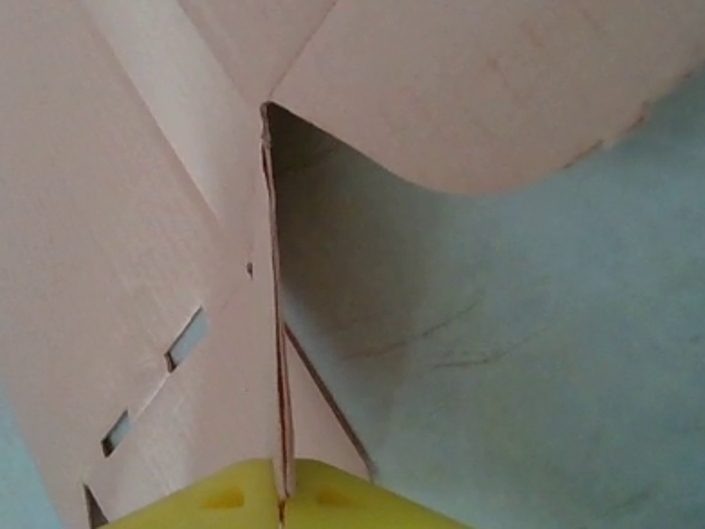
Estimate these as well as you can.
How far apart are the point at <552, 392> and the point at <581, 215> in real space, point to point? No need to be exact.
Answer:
0.02 m
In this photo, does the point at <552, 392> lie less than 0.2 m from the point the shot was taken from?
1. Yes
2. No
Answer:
1. Yes
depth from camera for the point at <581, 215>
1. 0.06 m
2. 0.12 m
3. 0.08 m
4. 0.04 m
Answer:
3. 0.08 m
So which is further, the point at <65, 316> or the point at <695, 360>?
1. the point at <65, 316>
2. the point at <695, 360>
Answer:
1. the point at <65, 316>
